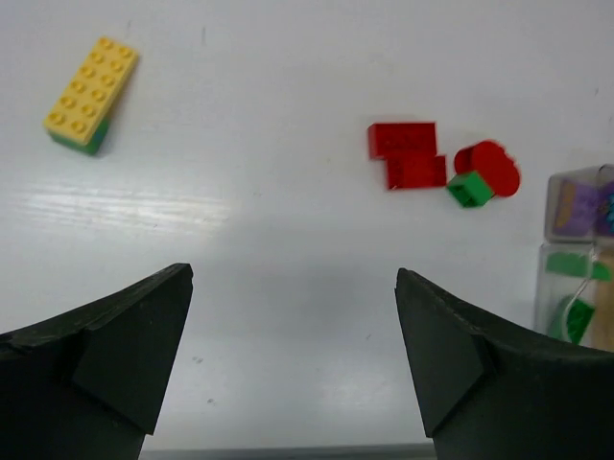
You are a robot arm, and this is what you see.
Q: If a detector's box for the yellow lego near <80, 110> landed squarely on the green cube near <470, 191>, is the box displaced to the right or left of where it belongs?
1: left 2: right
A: 2
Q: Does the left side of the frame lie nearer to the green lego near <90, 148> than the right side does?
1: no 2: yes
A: 2
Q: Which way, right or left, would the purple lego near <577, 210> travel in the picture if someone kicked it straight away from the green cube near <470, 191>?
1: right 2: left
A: 1
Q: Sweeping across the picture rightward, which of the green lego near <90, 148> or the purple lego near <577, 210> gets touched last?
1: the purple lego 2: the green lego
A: 1
